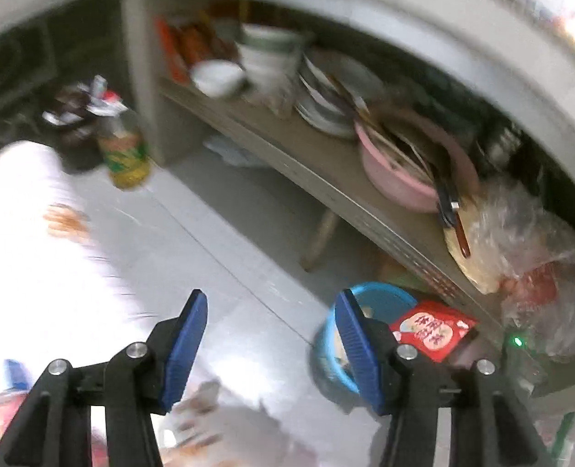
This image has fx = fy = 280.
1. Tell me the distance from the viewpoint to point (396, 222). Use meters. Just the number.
0.495
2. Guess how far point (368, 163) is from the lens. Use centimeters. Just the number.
51.0
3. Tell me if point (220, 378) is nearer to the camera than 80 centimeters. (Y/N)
Y
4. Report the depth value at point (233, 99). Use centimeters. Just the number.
63.2
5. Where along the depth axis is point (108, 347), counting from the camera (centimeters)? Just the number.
19.7
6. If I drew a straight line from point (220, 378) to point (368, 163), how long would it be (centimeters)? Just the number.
57.6
